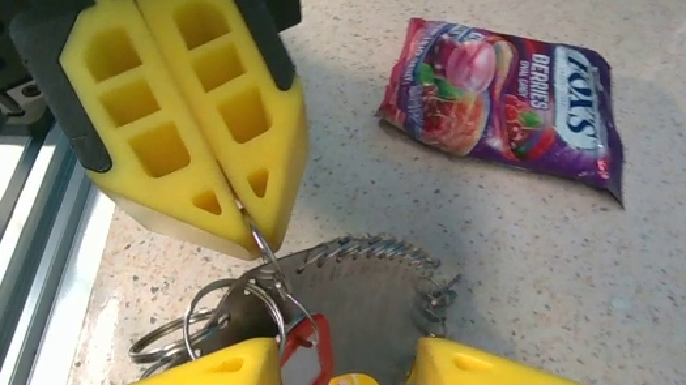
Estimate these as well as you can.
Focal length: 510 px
> Which way would you flick the candy packet seen at (514, 101), right or left from the camera's view, to widen its gap to the red-tagged key seen at (307, 358)?
right
> Starting above the candy packet seen at (514, 101), does the gripper need to move right in the image to reach the red-tagged key seen at (307, 358)?
no
> If both were the same real size, which would look smaller in the photo: the candy packet seen at (514, 101) or the red-tagged key seen at (307, 358)?
the candy packet
